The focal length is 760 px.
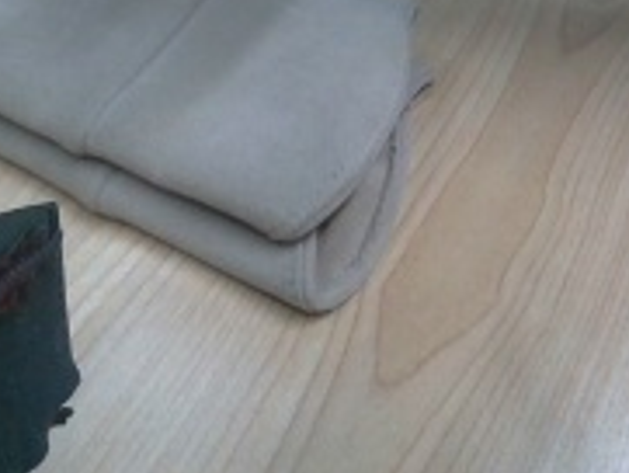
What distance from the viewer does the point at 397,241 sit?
171 mm

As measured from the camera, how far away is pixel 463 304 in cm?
16.0

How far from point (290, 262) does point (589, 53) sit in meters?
0.12

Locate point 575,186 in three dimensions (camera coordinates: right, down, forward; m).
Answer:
(0.063, -0.012, 0.184)

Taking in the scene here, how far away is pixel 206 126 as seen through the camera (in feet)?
0.53

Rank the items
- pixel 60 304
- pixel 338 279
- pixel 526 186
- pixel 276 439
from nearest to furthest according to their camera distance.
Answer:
pixel 60 304, pixel 276 439, pixel 338 279, pixel 526 186

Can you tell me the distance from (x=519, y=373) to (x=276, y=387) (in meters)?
0.05

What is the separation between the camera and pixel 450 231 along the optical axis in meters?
0.17

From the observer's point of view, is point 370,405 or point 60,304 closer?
point 60,304

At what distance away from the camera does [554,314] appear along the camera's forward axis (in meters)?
0.16

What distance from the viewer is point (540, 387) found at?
0.15 m

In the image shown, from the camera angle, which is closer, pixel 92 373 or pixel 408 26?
pixel 92 373

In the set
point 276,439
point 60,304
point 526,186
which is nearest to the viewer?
point 60,304

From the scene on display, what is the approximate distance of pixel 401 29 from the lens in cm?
18.4

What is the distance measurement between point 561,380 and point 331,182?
0.06 meters

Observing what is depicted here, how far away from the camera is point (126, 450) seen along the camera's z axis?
136 mm

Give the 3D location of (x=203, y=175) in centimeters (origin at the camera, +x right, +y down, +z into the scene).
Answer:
(-2.3, -1.3, 15.8)

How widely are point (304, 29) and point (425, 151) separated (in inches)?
1.69

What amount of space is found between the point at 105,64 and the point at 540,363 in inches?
4.57

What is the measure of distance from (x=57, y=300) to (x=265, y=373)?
0.06 meters

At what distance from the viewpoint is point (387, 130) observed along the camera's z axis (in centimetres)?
16.6

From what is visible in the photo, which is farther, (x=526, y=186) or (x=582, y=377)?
(x=526, y=186)

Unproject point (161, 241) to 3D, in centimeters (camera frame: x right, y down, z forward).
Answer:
(-3.5, 0.1, 17.0)
